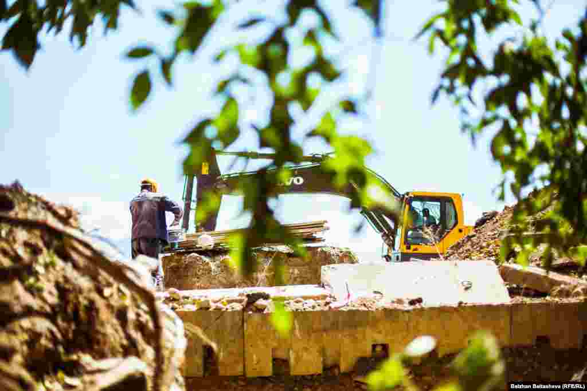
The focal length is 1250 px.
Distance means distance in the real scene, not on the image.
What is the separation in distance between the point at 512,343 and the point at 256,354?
2419mm

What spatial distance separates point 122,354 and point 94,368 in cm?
39

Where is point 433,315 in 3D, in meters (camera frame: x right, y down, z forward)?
(1.30, 1.12, 11.66)

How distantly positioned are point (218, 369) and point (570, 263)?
6049mm

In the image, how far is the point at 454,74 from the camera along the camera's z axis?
445cm

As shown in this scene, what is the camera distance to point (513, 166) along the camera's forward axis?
530 centimetres

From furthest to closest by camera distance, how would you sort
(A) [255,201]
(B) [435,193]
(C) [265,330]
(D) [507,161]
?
(B) [435,193]
(C) [265,330]
(D) [507,161]
(A) [255,201]

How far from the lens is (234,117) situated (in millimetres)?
3340

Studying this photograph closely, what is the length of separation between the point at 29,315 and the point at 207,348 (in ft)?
22.7

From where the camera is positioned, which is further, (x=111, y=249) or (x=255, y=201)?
(x=111, y=249)

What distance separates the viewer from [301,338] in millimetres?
11516

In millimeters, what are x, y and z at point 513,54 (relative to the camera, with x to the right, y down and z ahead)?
(795, -511, 4523)

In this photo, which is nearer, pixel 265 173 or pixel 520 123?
pixel 265 173

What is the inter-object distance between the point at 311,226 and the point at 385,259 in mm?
4445

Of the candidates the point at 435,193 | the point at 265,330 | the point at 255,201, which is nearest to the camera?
the point at 255,201

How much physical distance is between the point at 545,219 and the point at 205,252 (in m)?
22.5

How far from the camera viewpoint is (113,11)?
13.3ft

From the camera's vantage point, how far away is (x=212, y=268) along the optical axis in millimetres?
27875

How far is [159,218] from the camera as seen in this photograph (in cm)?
1753

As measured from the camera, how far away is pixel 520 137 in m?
5.31

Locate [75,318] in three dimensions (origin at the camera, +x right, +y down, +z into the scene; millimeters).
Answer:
(-908, 514, 5234)

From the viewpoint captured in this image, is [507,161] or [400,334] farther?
[400,334]

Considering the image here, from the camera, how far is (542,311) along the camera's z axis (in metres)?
11.8
